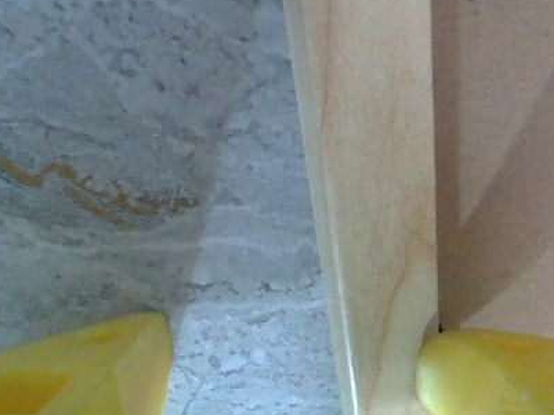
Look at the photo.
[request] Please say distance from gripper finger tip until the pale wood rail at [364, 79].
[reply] Distance from the claw tips to the pale wood rail at [364, 79] is estimated at 1.9 inches.
